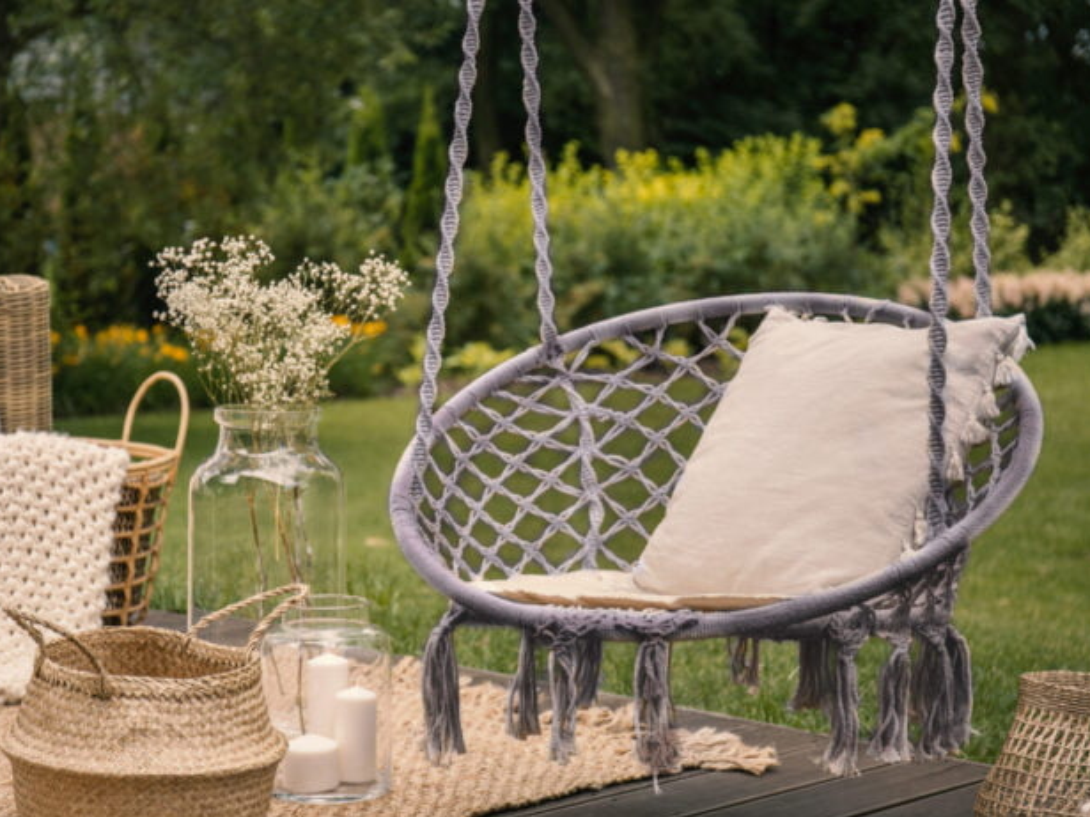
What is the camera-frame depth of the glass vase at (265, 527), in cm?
288.3
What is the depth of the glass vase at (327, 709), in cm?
251.4
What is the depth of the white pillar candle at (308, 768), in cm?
249.4
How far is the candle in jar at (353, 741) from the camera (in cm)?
248.0
